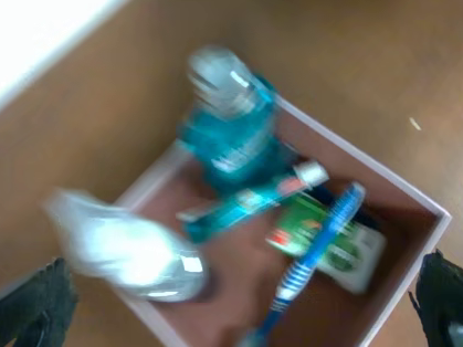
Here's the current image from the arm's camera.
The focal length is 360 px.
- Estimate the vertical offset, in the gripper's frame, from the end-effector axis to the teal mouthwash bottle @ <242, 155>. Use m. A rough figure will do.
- 0.06 m down
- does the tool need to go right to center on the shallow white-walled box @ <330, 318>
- yes
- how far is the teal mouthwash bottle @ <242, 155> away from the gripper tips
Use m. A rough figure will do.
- 0.20 m
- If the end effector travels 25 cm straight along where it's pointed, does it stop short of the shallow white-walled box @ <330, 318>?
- no
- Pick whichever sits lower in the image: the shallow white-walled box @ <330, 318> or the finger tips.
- the shallow white-walled box @ <330, 318>
